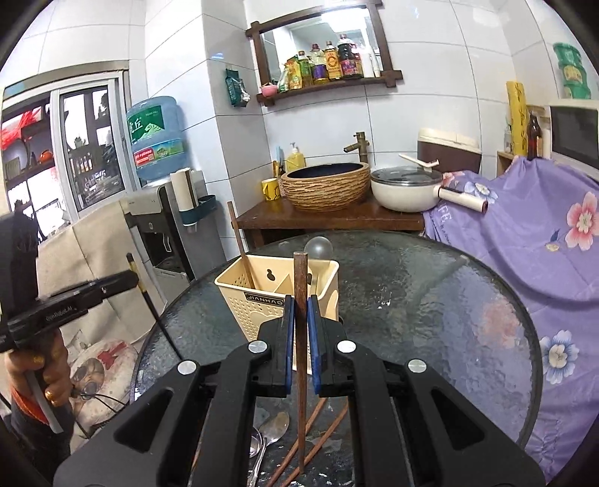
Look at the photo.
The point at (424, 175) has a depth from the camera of 70.3 centimeters.
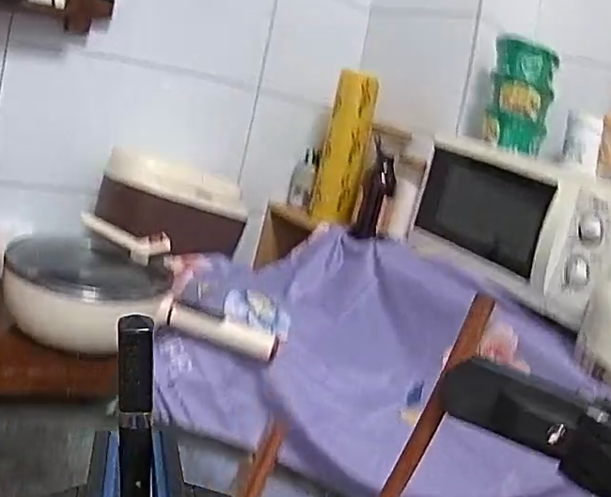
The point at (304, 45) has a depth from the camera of 139.2 centimeters.
